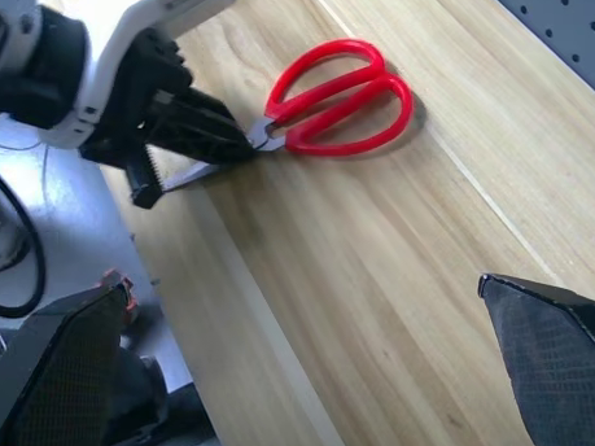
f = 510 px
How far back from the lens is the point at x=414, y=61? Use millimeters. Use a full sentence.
The distance from the camera to the point at x=414, y=61 is 348 mm.
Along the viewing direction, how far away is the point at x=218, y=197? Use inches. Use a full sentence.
In camera coordinates, the point at x=218, y=197 has a depth of 12.3 in.
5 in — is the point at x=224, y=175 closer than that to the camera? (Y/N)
N
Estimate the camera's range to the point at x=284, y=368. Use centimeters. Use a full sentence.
The point at x=284, y=368 appears at a camera distance of 26.4 cm.
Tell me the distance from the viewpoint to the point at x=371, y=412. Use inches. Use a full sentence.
From the viewpoint of this photo, the point at x=371, y=412 is 9.9 in away.
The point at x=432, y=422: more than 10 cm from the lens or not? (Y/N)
Y
